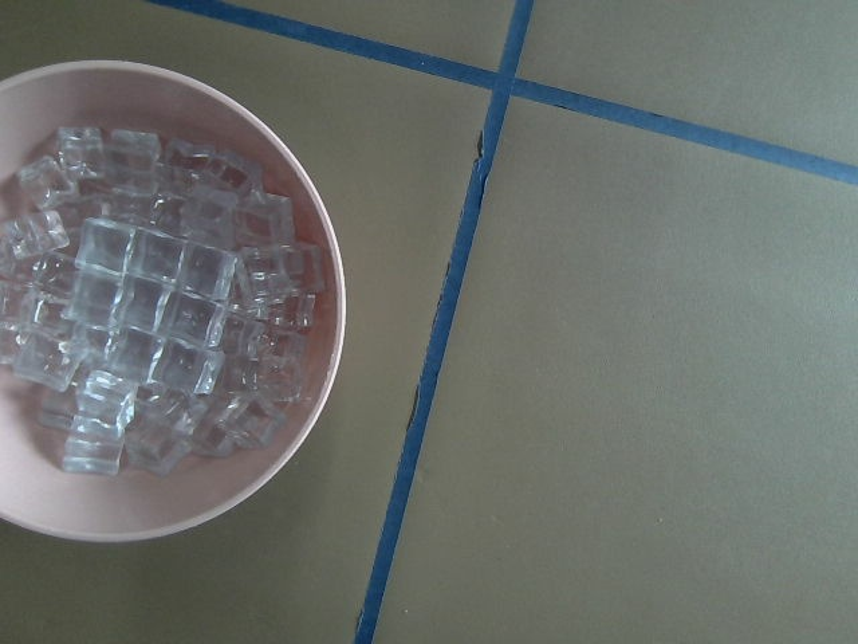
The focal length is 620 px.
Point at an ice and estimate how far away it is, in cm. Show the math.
Pixel: (43, 180)
Endpoints: (29, 196), (61, 171)
Size in the image = sqrt((61 - 29)^2 + (196 - 171)^2) = 41 px
True size: about 2.0 cm
Depth = focal length * true size / size in the image = 620 * 2.0 / 41 = 30.2 cm
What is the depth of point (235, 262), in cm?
29.9
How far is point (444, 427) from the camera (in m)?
0.357
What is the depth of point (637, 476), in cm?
36.0
